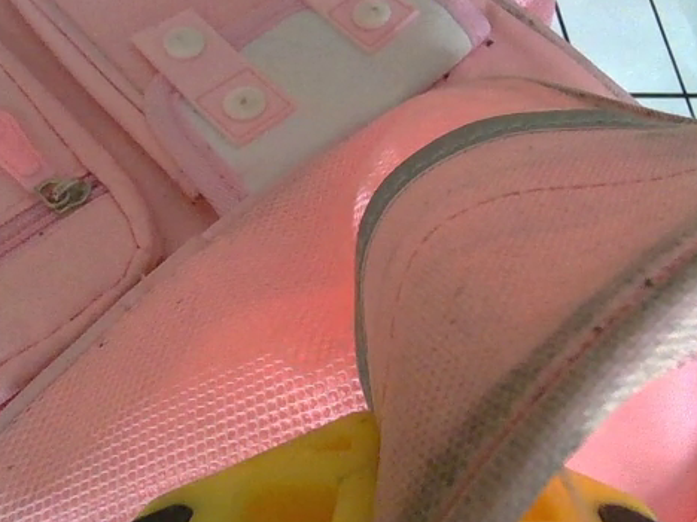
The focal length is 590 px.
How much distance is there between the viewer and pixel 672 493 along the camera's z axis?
0.184 meters

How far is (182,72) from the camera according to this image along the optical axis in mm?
232

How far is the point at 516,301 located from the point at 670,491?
162mm

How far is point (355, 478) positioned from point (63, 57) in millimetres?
223

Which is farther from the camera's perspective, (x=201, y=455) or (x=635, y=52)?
(x=635, y=52)

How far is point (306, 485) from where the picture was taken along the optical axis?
7.3cm

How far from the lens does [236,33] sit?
0.807 feet

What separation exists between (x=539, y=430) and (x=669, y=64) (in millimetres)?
450

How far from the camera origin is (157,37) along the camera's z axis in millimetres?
238

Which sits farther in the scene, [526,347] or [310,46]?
[310,46]

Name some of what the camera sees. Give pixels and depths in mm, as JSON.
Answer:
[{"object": "student bag", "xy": [130, 63], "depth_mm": 238}]

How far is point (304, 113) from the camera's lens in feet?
0.753

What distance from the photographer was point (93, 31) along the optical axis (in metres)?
0.241

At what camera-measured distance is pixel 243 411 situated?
16.2 cm

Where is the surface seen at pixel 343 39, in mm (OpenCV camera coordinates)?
(-2, -95, 247)

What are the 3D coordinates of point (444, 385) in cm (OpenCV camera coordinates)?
(1.0, 1.4, 6.4)

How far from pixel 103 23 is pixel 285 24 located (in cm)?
7.5

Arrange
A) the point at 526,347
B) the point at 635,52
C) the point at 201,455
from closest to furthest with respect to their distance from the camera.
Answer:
the point at 526,347 → the point at 201,455 → the point at 635,52
